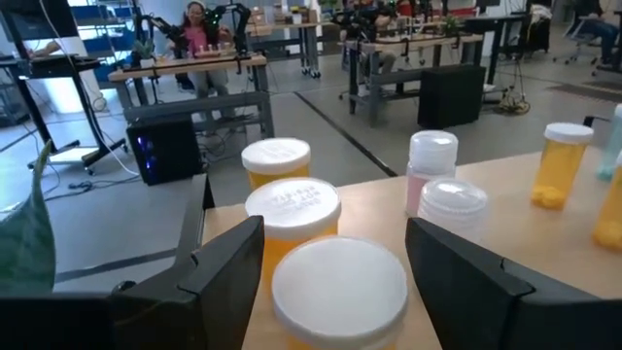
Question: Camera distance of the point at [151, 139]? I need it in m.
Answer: around 2.57 metres

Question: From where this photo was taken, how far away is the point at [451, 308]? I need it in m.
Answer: around 0.08 metres

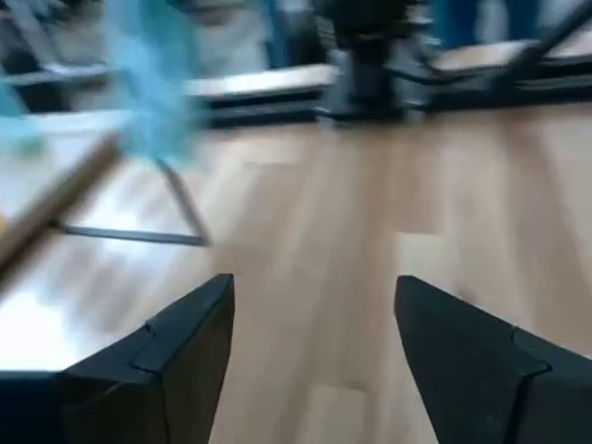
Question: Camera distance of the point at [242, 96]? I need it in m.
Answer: around 0.60 metres

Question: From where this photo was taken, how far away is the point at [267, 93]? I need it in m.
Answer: around 0.59 metres

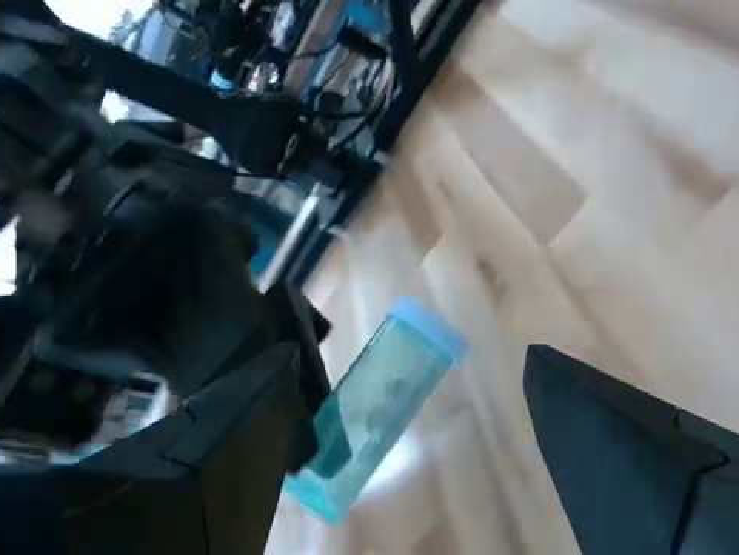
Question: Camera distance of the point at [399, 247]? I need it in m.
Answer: around 0.47 metres

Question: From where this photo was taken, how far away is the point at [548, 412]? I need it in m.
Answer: around 0.09 metres

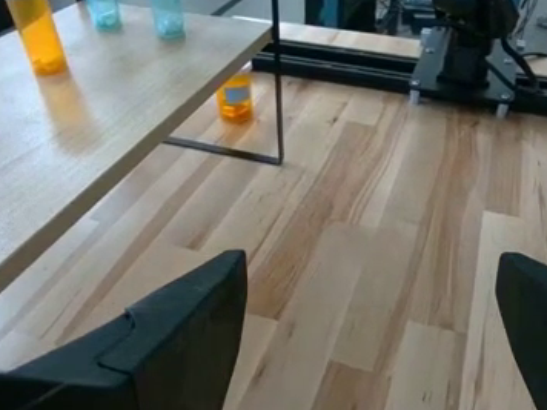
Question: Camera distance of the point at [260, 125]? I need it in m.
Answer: around 0.58 metres

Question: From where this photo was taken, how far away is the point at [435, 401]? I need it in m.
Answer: around 0.31 metres

